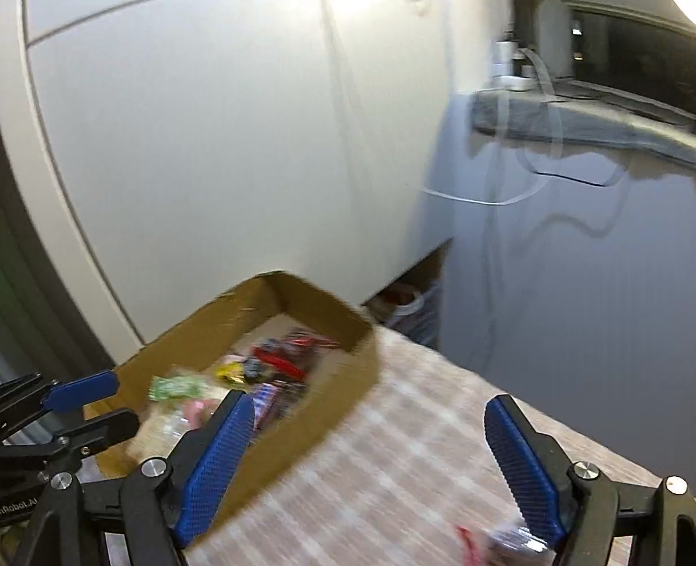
Which is at a greater distance from the camera, the surface at (382, 299) or the surface at (289, 109)?
Answer: the surface at (382, 299)
Am I right that the surface at (482, 519) is closer to the camera than the surface at (376, 87), or not? (Y/N)
Answer: Y
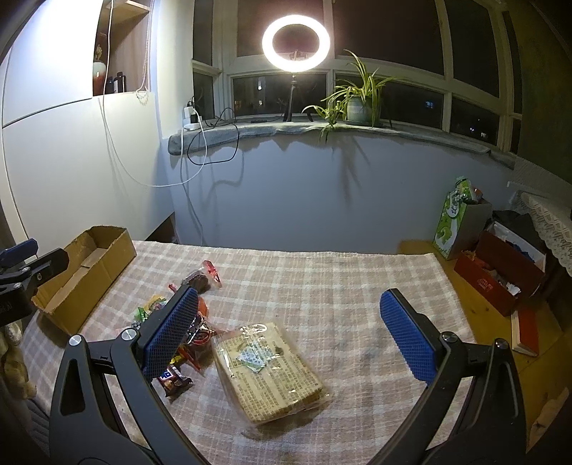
Which is at a greater distance from the camera, the surface at (177, 63) or the surface at (102, 278)?
Answer: the surface at (177, 63)
Am I right that the surface at (254, 89) is closer to the camera than the surface at (284, 221), or not? (Y/N)
Answer: N
